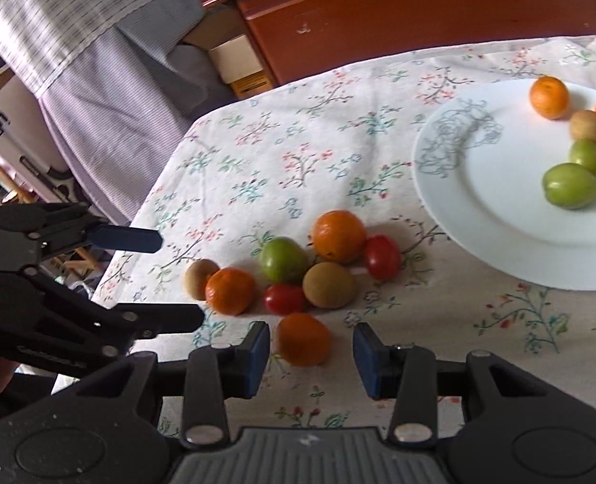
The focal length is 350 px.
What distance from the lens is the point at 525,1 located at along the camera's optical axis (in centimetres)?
23.8

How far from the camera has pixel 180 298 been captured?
0.858 ft

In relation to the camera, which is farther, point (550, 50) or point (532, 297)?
point (550, 50)

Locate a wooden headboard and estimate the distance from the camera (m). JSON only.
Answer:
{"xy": [408, 7], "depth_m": 0.292}

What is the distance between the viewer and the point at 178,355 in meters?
0.23

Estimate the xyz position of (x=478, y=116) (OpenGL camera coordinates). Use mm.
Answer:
(140, 99, -238)

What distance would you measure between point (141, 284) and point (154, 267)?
2.0cm

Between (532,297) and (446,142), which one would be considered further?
(446,142)

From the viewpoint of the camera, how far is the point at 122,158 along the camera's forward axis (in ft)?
1.96

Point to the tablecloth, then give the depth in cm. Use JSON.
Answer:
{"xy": [264, 155], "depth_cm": 34.0}

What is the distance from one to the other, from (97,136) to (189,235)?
0.42m

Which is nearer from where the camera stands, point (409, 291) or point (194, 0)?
point (409, 291)

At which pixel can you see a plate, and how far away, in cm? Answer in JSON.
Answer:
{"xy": [494, 232], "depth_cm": 17.7}

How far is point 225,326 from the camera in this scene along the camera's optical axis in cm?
22.5

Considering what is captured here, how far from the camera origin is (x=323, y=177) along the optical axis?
0.28 meters

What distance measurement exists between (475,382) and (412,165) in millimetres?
180

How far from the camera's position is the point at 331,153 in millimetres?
292

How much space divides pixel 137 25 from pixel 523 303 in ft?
2.04

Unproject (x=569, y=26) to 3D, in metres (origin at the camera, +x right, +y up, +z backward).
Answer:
(0.282, 0.228, -0.236)

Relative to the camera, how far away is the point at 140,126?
0.56 metres
